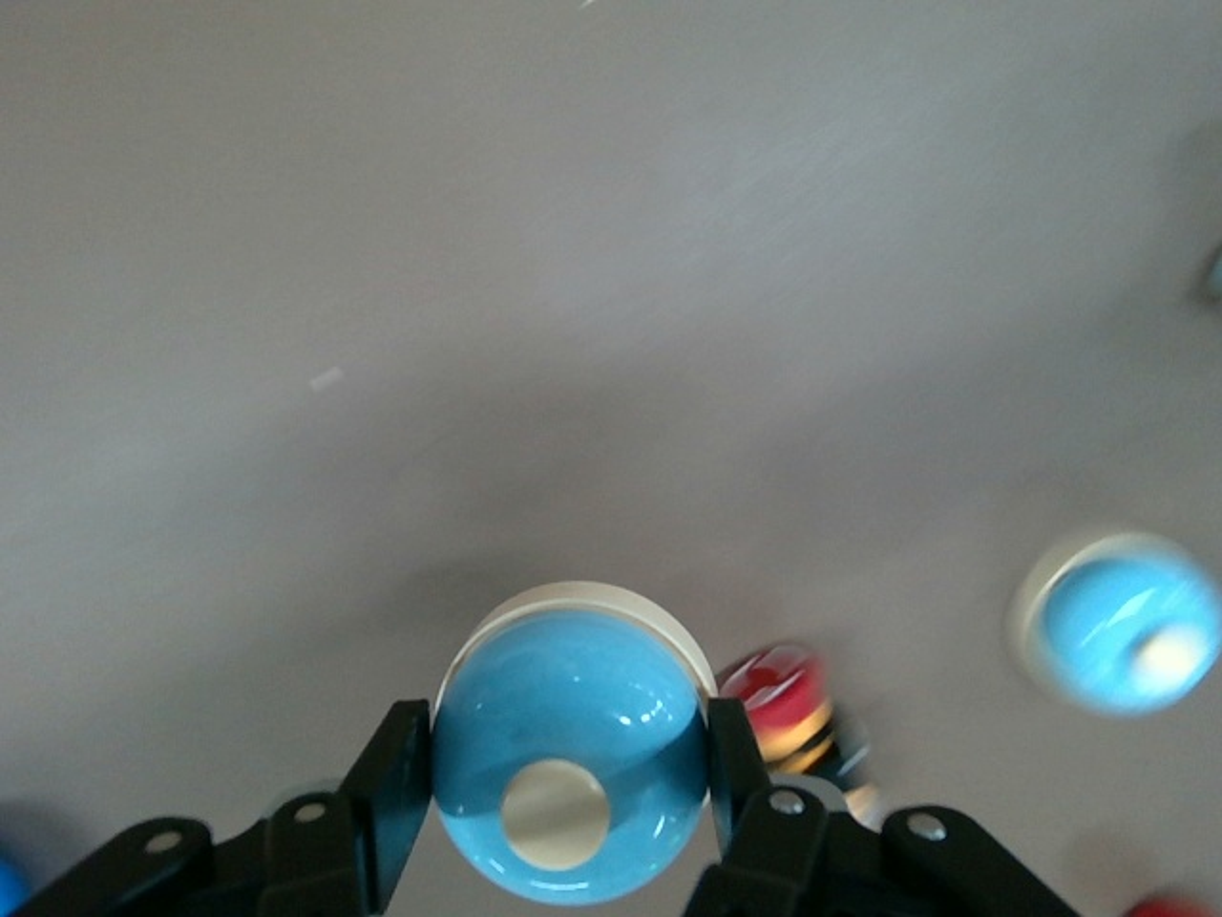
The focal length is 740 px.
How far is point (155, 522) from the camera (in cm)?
29.1
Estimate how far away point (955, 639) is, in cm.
29.6
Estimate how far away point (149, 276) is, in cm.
27.2
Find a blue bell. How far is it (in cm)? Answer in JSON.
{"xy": [560, 767], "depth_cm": 12.8}
